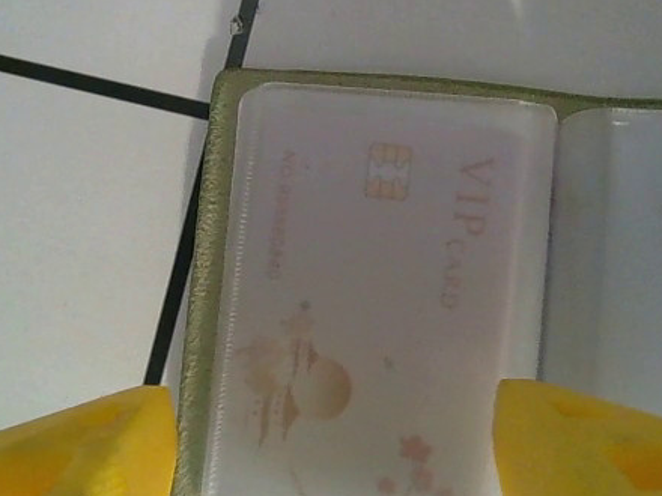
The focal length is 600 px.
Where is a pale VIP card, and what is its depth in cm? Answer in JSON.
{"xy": [390, 214], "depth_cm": 12.3}
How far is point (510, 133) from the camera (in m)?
0.123
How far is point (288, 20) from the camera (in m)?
0.137
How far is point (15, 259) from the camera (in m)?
0.138
